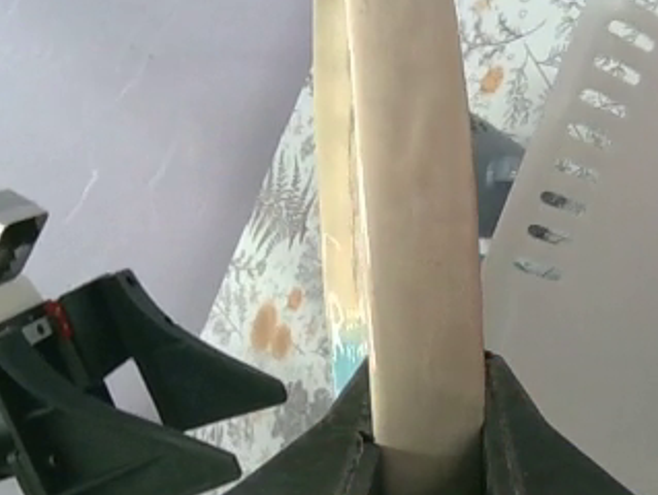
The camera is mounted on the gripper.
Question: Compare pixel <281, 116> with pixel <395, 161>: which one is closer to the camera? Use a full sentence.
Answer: Depth-wise, of pixel <281, 116> and pixel <395, 161>, the nearer is pixel <395, 161>.

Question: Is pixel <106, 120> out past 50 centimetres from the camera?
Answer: Yes

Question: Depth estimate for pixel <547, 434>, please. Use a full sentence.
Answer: From the lens, pixel <547, 434> is about 9.9 centimetres away.

